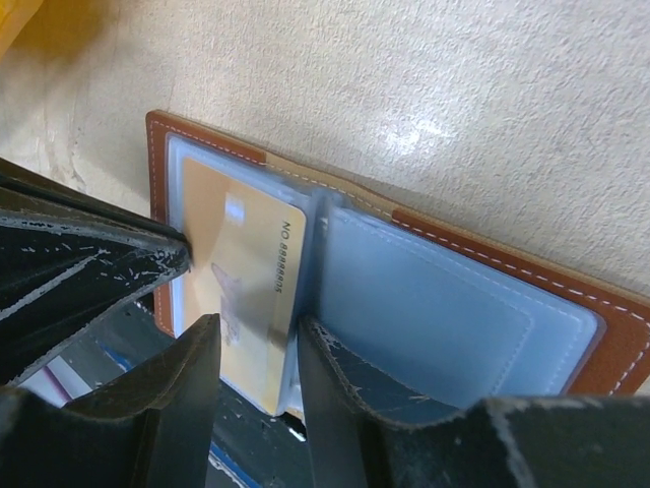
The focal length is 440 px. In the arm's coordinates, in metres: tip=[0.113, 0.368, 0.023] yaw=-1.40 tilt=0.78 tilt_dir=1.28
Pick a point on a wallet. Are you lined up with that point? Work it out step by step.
Wallet: pixel (480, 322)
Where the gripper would land if lowered vertically: (261, 325)
Gap right in the image ≈ 0.064 m
Gap up in the image ≈ 0.030 m
Image right, in the arm's axes = (cos(yaw), sin(yaw)) = (cos(-1.40), sin(-1.40)) = (0.170, -0.985)
Image up, in the arm's axes = (-sin(yaw), cos(yaw)) = (0.985, 0.170)
Move = gap right × image right + gap up × image up = 0.064 × (0.170, -0.985) + 0.030 × (0.985, 0.170) = (0.040, -0.058) m
New position = tip + move = (0.113, 0.368) + (0.040, -0.058) = (0.153, 0.310) m
Distance to move = √(0.040² + (-0.058)²) = 0.070 m
Lined up (within 0.02 m)? 0.070 ≥ 0.02, so no
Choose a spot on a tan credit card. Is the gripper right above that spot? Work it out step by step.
Tan credit card: pixel (244, 228)
Where the gripper would land if lowered vertically: (261, 325)
Gap right in the image ≈ -0.008 m
Gap up in the image ≈ 0.033 m
Image right, in the arm's axes = (cos(yaw), sin(yaw)) = (cos(-1.40), sin(-1.40)) = (0.170, -0.985)
Image up, in the arm's axes = (-sin(yaw), cos(yaw)) = (0.985, 0.170)
Move = gap right × image right + gap up × image up = -0.008 × (0.170, -0.985) + 0.033 × (0.985, 0.170) = (0.031, 0.013) m
New position = tip + move = (0.113, 0.368) + (0.031, 0.013) = (0.144, 0.381) m
Distance to move = √(0.031² + 0.013²) = 0.034 m
Lined up (within 0.02 m)? 0.034 ≥ 0.02, so no
